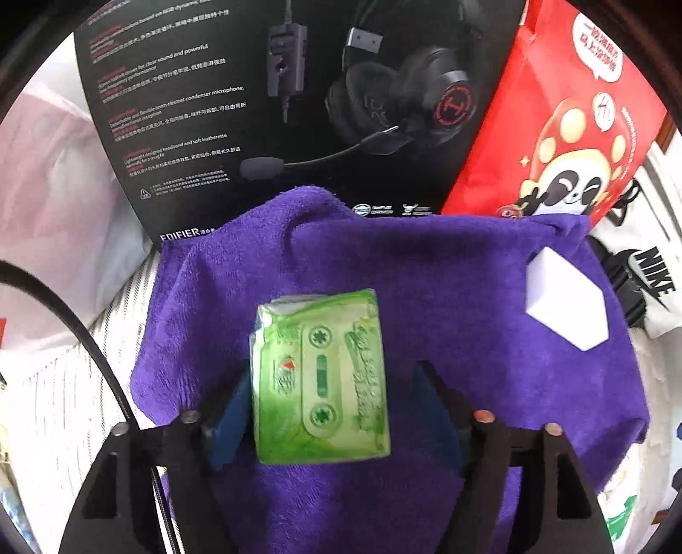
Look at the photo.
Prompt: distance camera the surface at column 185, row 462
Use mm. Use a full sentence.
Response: The surface at column 185, row 462 appears at a camera distance of 51mm.

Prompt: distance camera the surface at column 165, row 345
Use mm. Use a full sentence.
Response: The surface at column 165, row 345 appears at a camera distance of 95mm.

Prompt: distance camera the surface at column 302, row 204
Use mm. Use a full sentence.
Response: The surface at column 302, row 204 appears at a camera distance of 125mm.

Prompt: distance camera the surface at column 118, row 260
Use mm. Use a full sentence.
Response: The surface at column 118, row 260 appears at a camera distance of 127mm.

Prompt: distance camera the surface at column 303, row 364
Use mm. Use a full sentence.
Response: The surface at column 303, row 364 appears at a camera distance of 100mm.

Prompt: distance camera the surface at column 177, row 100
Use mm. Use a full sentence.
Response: The surface at column 177, row 100 appears at a camera distance of 73mm.

